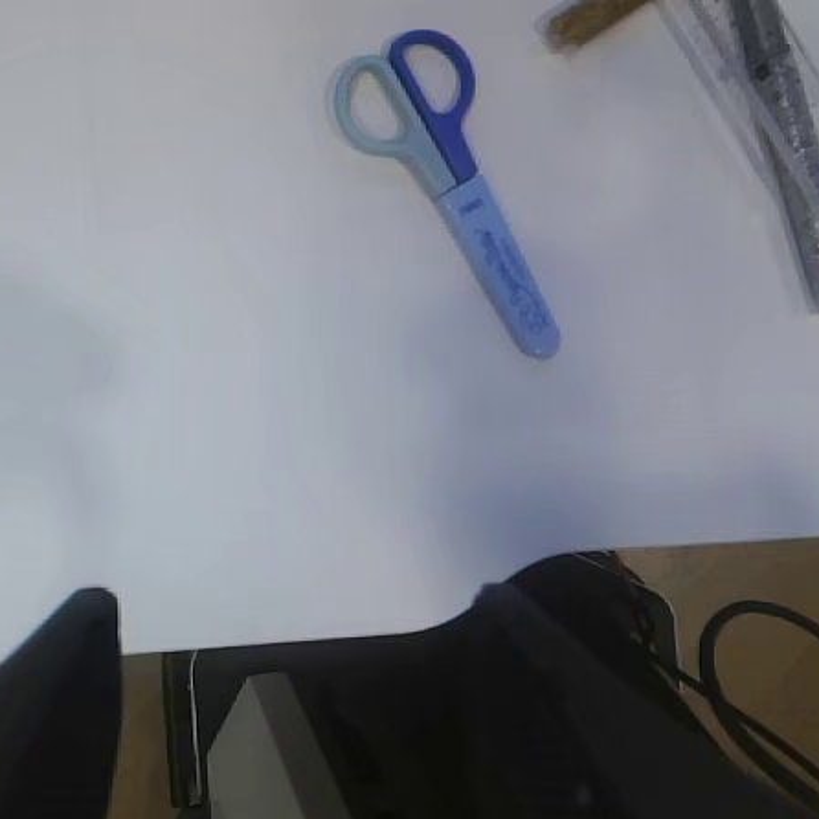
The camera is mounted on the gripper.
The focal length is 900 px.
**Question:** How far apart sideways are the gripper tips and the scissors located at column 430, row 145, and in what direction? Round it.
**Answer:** 5 cm to the right

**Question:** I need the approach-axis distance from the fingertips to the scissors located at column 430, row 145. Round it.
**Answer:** 23 cm

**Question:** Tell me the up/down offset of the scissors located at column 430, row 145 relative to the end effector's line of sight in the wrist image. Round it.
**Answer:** 5 cm up

